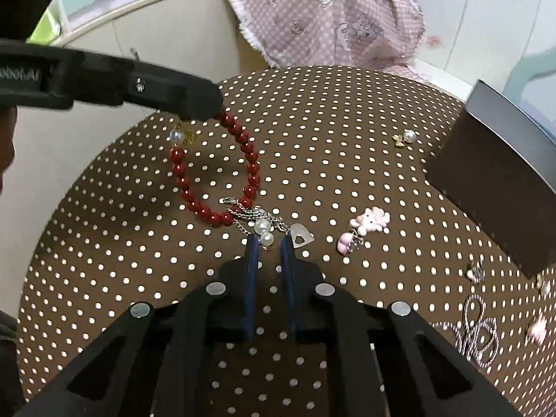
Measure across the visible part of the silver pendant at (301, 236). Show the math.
Actual size ≈ 1.5 cm
Opposite edges: (297, 222), (304, 246)
Size in the image = √((304 - 297)² + (246 - 222)²) = 25 px
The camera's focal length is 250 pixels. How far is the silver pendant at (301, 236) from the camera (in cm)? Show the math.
Depth = focal length × actual size / size in the image = 250 × 1.5 / 25 = 15.0 cm
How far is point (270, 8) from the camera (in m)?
0.672
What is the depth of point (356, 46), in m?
0.744
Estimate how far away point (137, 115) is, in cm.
72.5
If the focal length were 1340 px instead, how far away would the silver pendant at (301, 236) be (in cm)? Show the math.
Depth = focal length × actual size / size in the image = 1340 × 1.5 / 25 = 80.4 cm
